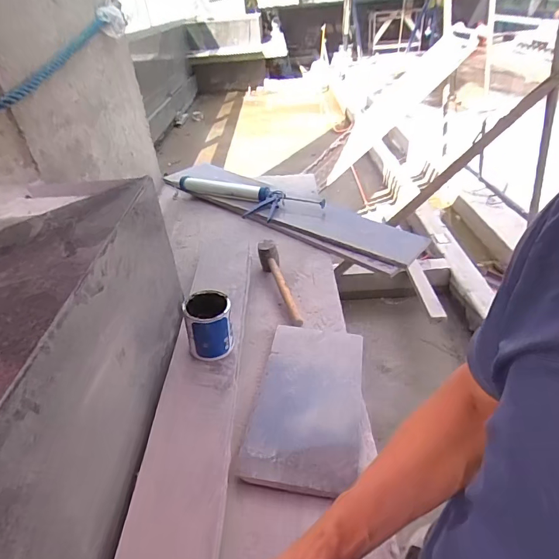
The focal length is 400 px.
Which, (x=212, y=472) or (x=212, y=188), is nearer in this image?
(x=212, y=472)

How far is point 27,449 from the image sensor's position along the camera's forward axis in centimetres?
44.3

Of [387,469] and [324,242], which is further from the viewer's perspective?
[324,242]

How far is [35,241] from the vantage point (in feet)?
2.27

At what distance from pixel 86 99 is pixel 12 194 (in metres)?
0.44

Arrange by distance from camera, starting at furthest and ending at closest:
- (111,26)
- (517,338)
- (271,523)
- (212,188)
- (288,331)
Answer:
(212,188)
(111,26)
(288,331)
(271,523)
(517,338)

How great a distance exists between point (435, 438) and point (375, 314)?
6.426ft

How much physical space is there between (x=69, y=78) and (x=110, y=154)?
0.33 metres

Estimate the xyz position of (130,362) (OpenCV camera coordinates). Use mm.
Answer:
(-276, 153, 736)

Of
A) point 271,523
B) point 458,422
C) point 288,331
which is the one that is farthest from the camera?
point 288,331

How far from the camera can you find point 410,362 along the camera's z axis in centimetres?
203.2

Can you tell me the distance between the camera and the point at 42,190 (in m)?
0.95

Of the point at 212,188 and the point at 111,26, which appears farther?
the point at 212,188

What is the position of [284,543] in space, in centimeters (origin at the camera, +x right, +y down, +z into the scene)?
(0.8, 44.8, 67.5)

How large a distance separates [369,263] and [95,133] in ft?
3.39

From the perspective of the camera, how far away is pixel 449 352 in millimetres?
2082

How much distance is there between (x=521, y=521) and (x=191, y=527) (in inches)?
21.51

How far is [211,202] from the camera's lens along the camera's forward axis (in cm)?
182.3

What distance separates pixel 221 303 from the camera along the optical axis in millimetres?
908

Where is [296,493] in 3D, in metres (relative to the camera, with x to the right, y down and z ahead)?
(0.031, 0.390, 0.724)

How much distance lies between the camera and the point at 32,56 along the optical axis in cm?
99.4

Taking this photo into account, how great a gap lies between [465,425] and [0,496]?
1.551ft

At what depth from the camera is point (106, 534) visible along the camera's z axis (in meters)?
0.59
